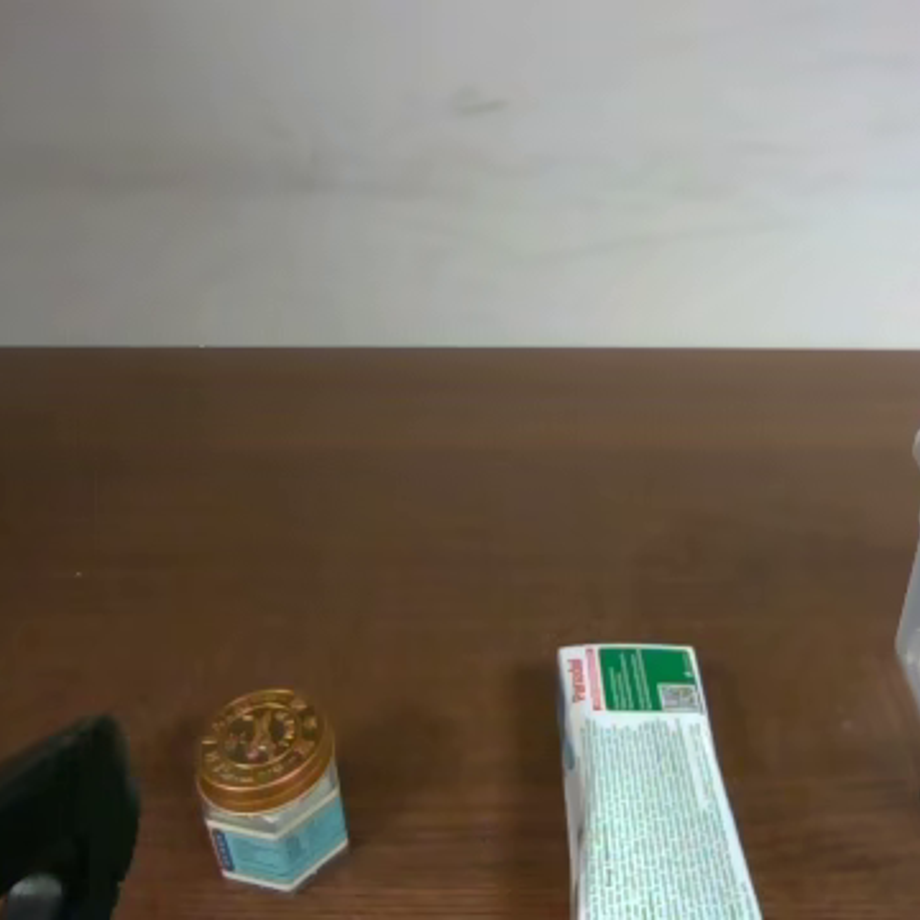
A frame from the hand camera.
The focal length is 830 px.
Should a hand pushing the jar toward the gripper rest on its left side, camera's view? Answer: yes
Would a gripper nudging the jar straight to the image's closest side edge push it left or right? Answer: left
